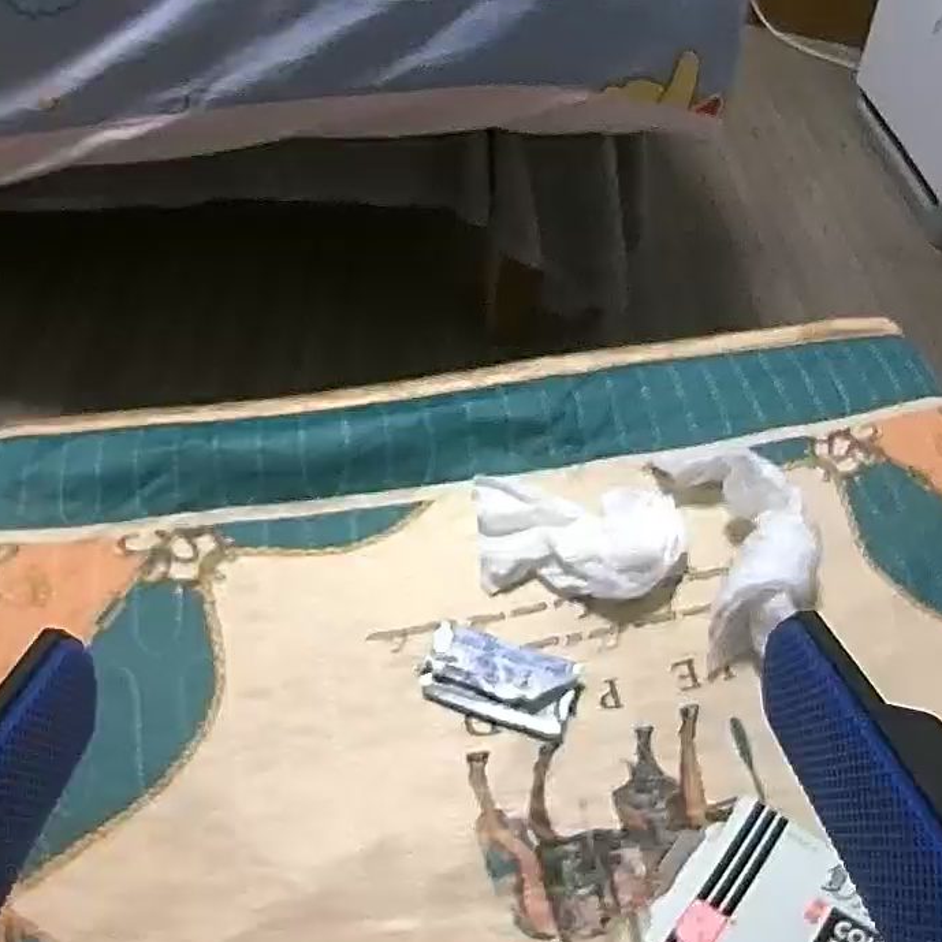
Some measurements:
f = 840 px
The crumpled silver foil blister pack at pixel [499, 680] appears at a camera distance of 306 millimetres.
Physically, the crumpled silver foil blister pack at pixel [499, 680] is about 61 millimetres in length.
The real width of the crumpled silver foil blister pack at pixel [499, 680] is roughly 32 millimetres.
